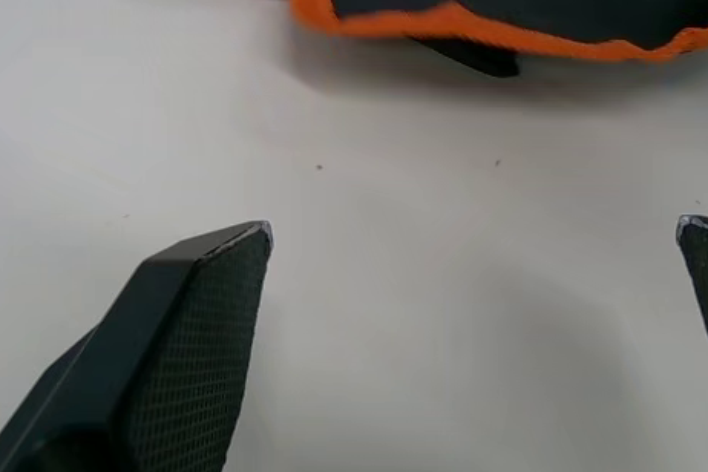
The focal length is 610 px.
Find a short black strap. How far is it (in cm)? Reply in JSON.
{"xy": [463, 55], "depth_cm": 17.3}
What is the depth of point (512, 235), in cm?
14.4
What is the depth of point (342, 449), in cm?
11.3
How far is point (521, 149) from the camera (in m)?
0.16
